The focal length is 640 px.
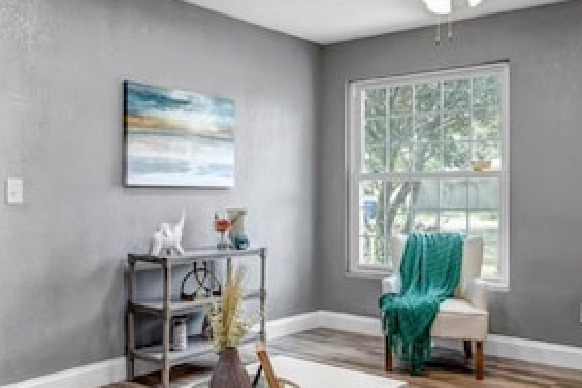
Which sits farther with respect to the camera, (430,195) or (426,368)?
(430,195)

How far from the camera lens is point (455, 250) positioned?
4340 millimetres

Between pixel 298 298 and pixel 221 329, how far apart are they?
3371mm

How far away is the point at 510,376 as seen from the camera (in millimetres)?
3986

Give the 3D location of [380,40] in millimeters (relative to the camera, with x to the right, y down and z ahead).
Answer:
(711, -1220, 5129)

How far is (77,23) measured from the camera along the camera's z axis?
11.9ft

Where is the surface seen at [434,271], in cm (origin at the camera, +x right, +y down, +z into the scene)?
(97, 52, 436)

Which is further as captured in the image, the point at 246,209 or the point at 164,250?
the point at 246,209

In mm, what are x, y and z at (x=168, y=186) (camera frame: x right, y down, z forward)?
(-795, -46, 4143)

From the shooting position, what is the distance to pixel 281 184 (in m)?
5.09

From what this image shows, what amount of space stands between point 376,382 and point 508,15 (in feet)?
10.4

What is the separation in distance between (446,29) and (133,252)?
2780 millimetres

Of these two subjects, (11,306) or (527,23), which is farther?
(527,23)

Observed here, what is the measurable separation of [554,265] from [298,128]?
2199mm

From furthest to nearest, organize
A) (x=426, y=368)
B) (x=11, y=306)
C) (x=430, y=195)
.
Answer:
(x=430, y=195), (x=426, y=368), (x=11, y=306)

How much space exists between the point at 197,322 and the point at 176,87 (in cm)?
157

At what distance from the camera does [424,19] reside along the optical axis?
468 centimetres

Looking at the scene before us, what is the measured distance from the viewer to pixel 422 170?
16.4 feet

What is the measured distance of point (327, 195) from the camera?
545 centimetres

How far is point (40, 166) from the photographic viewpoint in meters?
3.45

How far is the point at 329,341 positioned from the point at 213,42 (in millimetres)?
2366

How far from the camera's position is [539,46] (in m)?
4.34

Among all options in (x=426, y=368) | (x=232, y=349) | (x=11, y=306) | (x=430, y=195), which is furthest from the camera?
(x=430, y=195)
